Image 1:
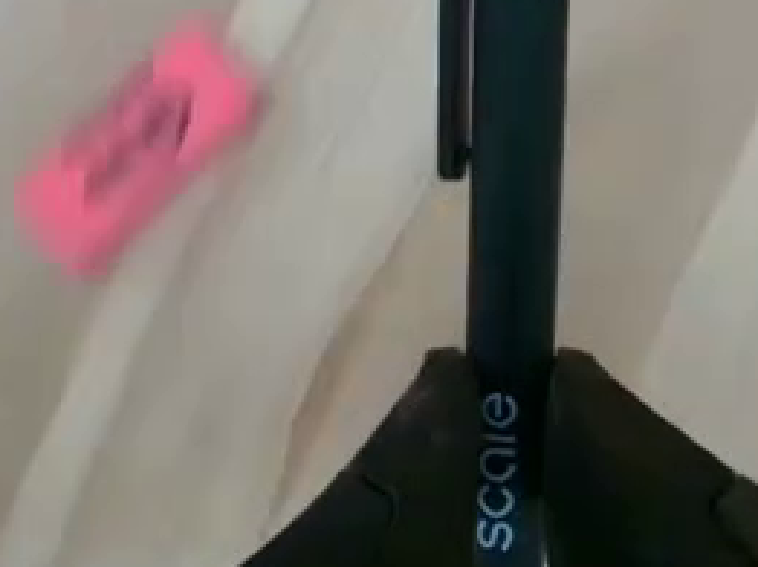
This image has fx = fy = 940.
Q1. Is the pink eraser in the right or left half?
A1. left

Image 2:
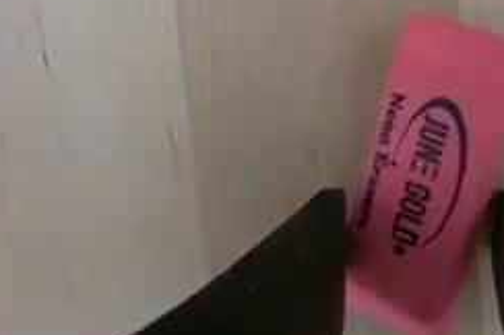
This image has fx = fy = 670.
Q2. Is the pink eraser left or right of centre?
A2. right

